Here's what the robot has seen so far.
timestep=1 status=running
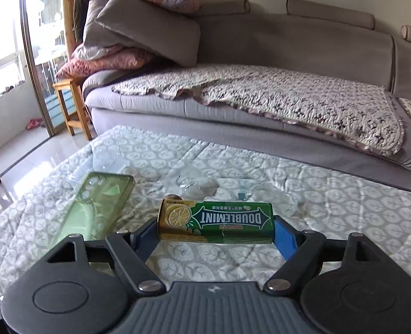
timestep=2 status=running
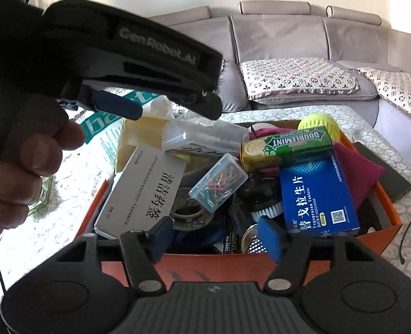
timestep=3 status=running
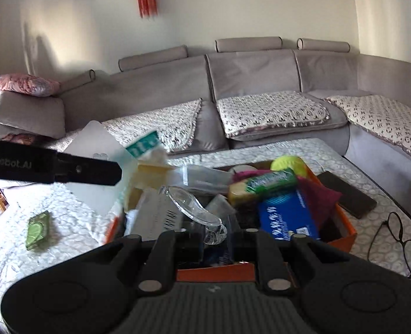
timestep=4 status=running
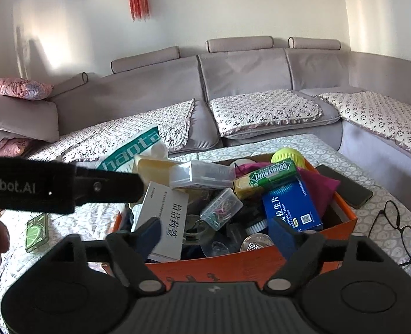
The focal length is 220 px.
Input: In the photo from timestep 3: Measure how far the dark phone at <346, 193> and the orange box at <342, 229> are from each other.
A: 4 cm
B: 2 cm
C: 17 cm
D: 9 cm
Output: C: 17 cm
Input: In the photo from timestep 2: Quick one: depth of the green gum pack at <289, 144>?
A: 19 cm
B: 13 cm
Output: B: 13 cm
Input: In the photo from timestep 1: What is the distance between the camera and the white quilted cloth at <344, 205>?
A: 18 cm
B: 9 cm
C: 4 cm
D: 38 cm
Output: A: 18 cm
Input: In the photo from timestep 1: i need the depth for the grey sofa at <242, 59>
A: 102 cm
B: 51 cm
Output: A: 102 cm
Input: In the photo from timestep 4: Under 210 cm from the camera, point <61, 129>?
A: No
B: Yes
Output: B: Yes
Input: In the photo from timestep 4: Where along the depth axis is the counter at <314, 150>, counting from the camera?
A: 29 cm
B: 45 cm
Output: B: 45 cm
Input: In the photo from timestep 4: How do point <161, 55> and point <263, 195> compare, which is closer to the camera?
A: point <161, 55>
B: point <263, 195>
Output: B: point <263, 195>
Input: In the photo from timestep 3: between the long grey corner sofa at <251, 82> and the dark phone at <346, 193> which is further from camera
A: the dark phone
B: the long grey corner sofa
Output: B: the long grey corner sofa
